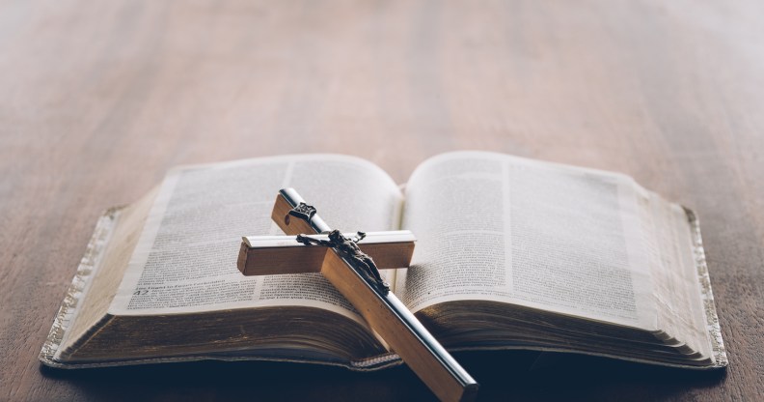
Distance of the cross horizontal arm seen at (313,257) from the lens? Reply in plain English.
Maybe 52.5 centimetres.
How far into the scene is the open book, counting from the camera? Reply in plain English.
It's roughly 52.8 centimetres from the lens.
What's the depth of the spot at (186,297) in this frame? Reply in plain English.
52.4 centimetres or so.
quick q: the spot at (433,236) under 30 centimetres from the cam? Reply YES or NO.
NO
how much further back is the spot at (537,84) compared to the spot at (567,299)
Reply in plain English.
Close to 23.1 centimetres.
